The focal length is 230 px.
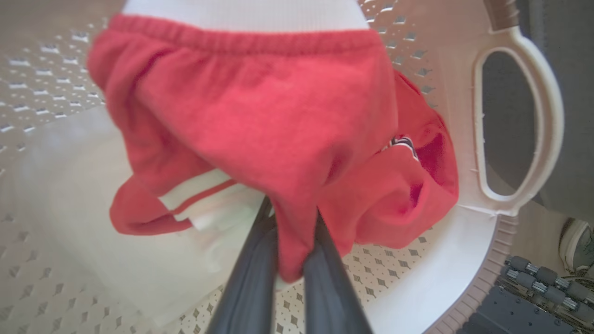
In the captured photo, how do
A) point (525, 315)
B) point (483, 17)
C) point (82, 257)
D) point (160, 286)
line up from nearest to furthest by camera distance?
point (483, 17) < point (82, 257) < point (160, 286) < point (525, 315)

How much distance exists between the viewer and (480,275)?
15.8cm

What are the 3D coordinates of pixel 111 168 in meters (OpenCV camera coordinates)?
(-0.118, 0.006, 0.143)

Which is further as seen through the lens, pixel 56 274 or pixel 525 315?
pixel 525 315

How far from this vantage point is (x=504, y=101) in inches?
9.22

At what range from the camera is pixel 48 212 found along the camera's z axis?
0.127 metres

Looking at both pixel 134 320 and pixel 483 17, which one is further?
pixel 134 320

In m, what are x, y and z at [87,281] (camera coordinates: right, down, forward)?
(-0.136, 0.080, 0.142)

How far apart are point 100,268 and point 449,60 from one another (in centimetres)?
26.3

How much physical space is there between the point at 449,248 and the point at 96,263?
25.9cm

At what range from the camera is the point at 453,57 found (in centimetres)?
13.0

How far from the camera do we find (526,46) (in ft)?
0.340

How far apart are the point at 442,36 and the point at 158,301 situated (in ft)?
0.871

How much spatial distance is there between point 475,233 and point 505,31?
0.133m

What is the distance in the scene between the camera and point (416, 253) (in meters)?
0.194

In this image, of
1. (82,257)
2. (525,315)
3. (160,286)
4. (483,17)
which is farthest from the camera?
(525,315)

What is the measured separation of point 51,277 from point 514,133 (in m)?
0.403

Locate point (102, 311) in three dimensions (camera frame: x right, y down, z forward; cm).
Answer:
(-12.7, 10.0, 14.3)

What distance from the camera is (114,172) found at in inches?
5.67

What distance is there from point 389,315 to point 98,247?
0.700 ft

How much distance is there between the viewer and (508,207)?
0.467 ft

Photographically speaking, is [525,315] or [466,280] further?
[525,315]

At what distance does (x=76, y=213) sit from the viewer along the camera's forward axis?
5.44 inches
